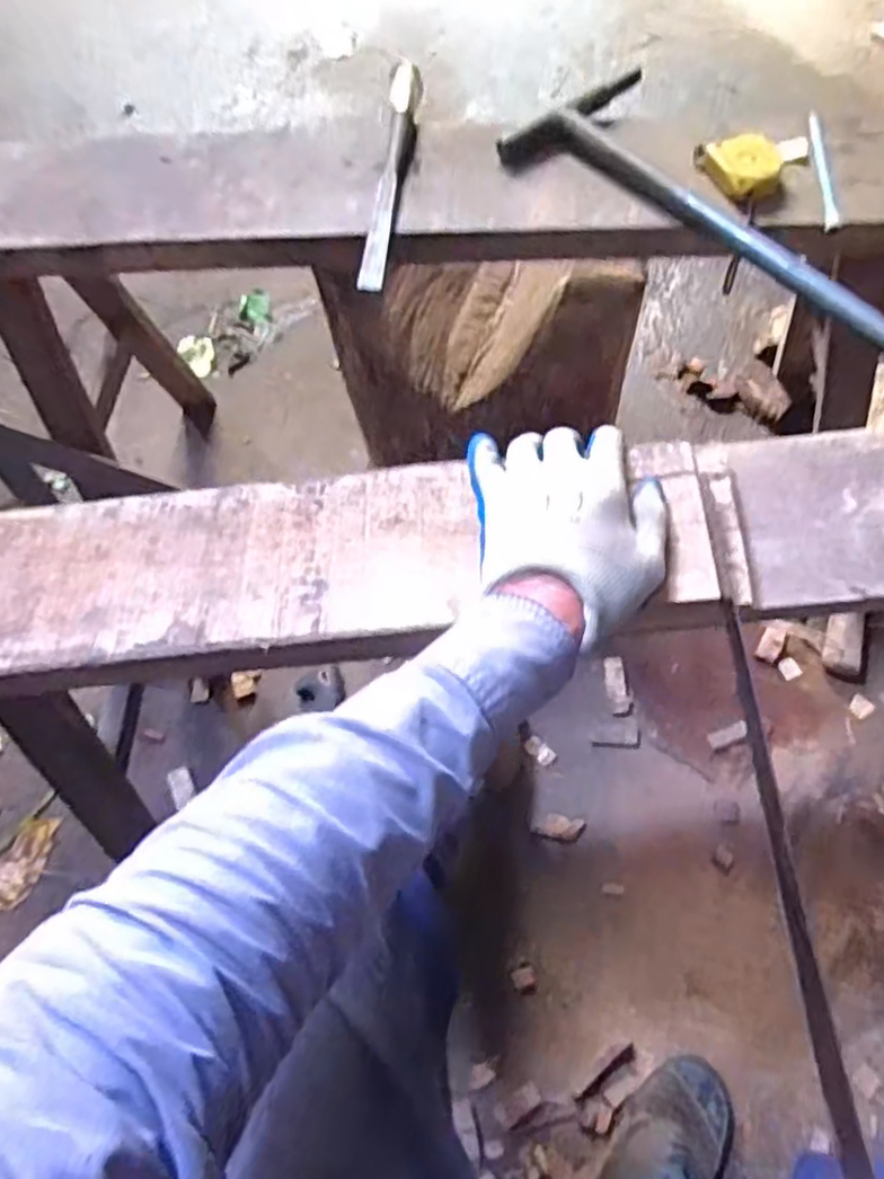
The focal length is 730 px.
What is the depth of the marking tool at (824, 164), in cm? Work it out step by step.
Edges: (810, 111), (834, 231)
True size across the line of sight ≈ 10.7 cm
Size in the image = sqrt((834 - 810)^2 + (231 - 111)^2) = 122 px
Depth = focal length * true size / size in the image = 730 * 10.7 / 122 = 64.0 cm
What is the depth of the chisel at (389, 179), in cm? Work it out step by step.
Edges: (411, 62), (372, 292)
True size across the line of sight ≈ 20.4 cm
Size in the image = sqrt((411 - 372)^2 + (292 - 62)^2) = 233 px
Depth = focal length * true size / size in the image = 730 * 20.4 / 233 = 63.9 cm
